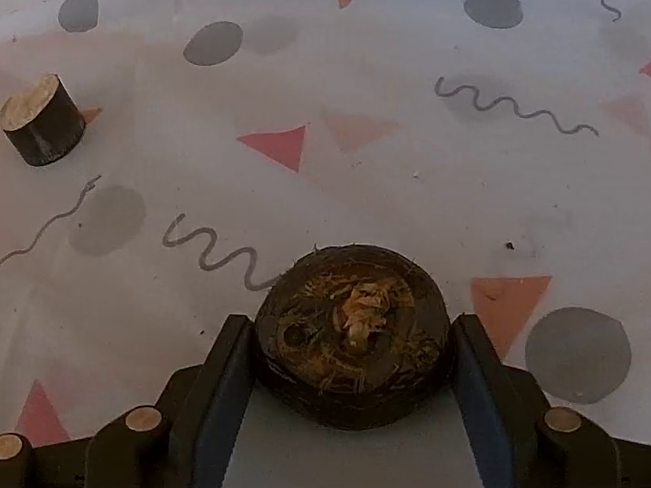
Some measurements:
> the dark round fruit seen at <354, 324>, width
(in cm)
Probably around 4 cm.
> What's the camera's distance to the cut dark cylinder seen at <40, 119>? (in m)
0.16 m, roughly.
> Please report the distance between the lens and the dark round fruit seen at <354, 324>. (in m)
The depth is 0.10 m.
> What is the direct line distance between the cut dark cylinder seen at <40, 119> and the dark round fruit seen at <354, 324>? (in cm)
About 15 cm apart.
